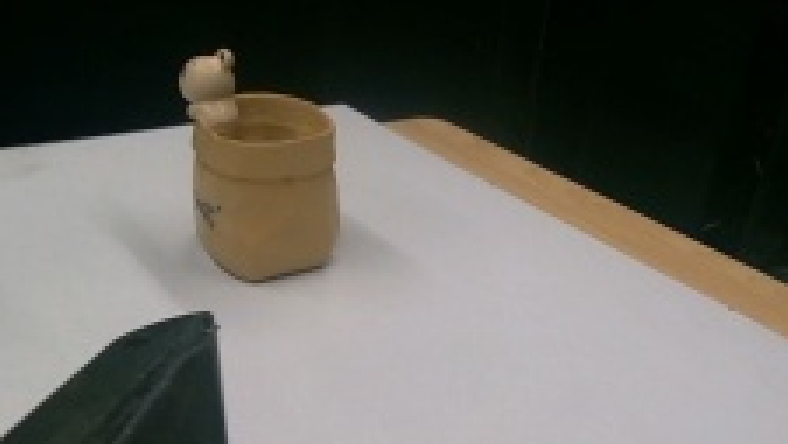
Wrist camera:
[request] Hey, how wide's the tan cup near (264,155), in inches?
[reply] 2.8 in
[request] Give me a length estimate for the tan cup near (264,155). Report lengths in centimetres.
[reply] 10.0 cm
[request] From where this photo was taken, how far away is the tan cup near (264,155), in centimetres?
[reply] 36.3 cm
